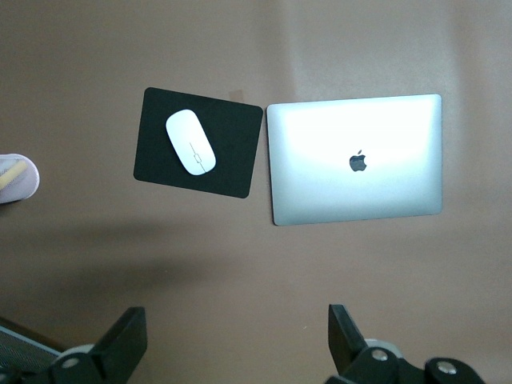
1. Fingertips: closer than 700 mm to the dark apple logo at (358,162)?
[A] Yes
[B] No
[A]
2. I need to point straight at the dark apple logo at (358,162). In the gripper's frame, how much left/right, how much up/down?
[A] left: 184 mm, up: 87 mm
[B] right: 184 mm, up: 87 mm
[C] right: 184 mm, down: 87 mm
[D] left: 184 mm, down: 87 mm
[B]
